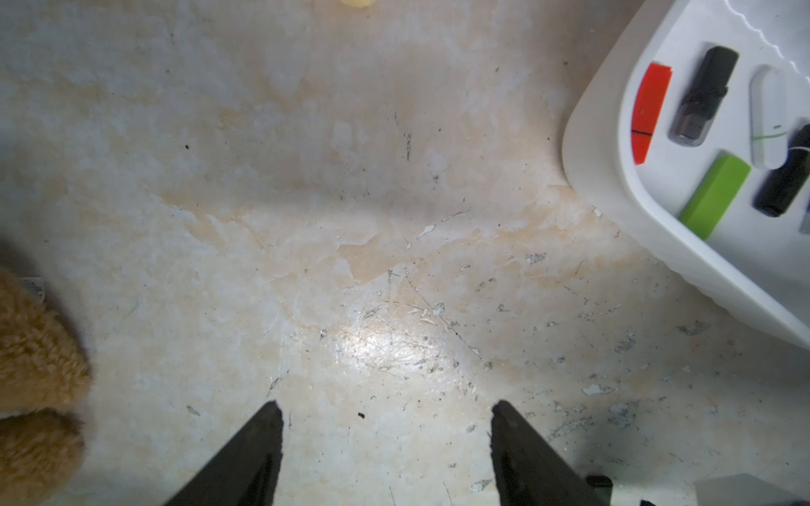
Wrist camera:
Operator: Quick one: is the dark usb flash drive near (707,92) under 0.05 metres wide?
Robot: yes
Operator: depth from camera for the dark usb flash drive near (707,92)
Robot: Approximately 17.9 centimetres.
